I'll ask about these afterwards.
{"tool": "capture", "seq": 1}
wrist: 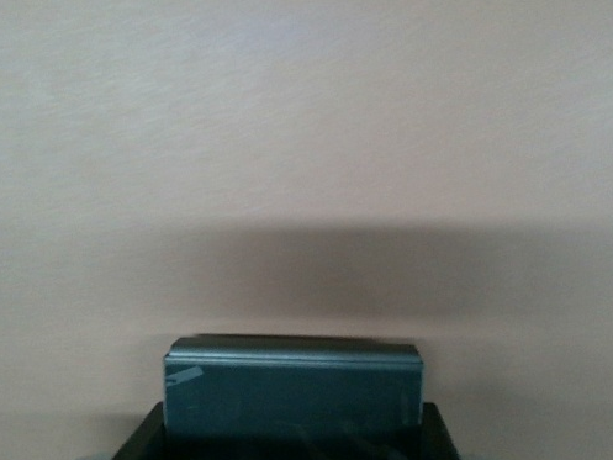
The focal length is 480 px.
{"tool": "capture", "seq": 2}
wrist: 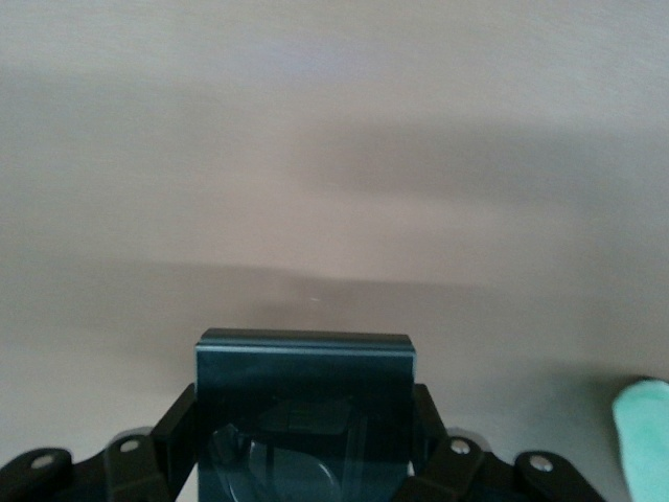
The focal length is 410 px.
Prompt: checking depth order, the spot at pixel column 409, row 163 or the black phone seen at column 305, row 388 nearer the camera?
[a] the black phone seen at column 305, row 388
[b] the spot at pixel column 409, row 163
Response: [a]

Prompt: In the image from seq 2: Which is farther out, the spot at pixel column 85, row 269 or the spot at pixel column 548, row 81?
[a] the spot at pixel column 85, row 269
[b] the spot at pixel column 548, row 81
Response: [a]

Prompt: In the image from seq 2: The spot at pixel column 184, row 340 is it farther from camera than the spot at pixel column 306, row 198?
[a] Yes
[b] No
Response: [a]

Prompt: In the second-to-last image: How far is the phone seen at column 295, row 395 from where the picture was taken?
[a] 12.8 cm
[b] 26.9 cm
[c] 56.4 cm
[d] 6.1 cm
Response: [a]

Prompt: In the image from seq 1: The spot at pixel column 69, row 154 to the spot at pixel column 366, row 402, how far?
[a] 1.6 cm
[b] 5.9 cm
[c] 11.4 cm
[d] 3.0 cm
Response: [c]

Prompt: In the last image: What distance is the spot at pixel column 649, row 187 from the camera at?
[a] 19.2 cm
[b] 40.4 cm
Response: [a]

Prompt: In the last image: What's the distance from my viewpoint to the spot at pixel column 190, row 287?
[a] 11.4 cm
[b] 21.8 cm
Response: [b]

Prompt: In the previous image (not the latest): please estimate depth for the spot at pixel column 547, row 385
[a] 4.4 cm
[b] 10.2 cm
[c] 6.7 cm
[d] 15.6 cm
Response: [d]

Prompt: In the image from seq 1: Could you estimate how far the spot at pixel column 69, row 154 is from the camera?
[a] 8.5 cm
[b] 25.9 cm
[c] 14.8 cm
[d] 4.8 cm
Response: [c]

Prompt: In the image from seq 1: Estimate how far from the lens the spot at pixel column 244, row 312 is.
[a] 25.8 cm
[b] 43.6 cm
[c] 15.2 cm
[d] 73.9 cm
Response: [c]

